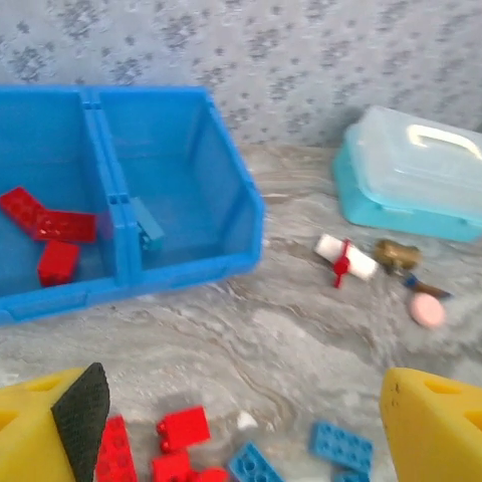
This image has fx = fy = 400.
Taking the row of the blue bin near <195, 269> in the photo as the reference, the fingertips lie below it.
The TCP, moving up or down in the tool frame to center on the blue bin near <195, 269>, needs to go 6 in down.
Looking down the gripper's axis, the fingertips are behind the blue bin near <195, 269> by 12 in.
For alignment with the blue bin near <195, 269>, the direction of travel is left.
